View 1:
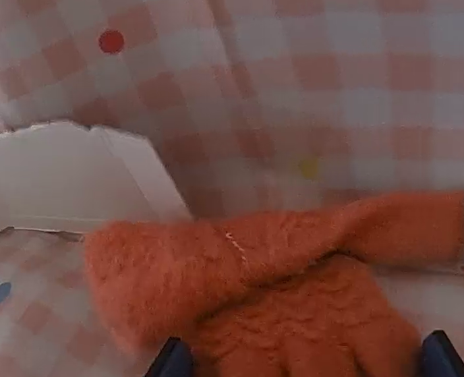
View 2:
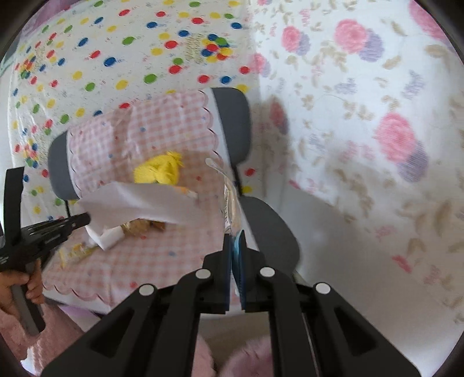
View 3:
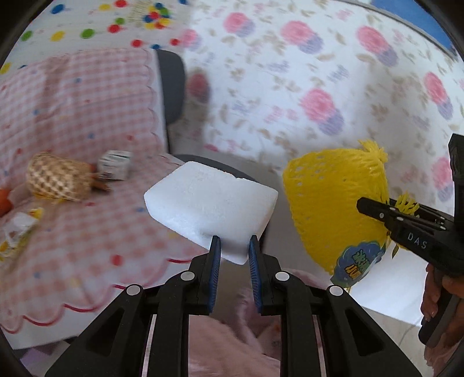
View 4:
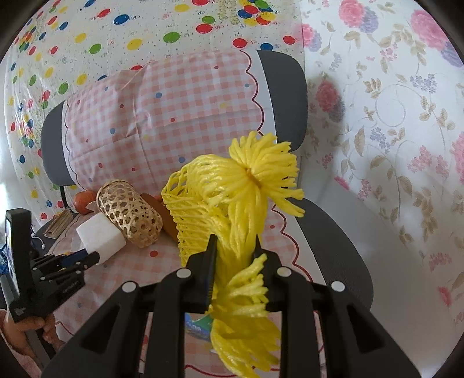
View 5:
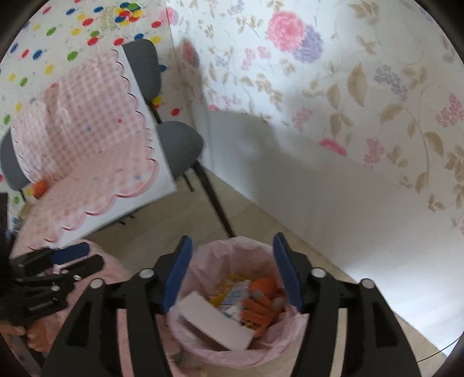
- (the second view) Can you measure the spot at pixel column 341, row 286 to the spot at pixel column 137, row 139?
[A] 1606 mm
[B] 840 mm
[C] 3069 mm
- [B] 840 mm
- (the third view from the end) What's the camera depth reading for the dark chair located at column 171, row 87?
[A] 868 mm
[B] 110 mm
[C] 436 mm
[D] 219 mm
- [C] 436 mm
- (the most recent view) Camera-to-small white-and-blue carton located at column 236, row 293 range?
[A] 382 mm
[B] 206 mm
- [A] 382 mm
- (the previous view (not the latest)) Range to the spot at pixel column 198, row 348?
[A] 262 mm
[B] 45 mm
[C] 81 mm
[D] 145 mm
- [D] 145 mm
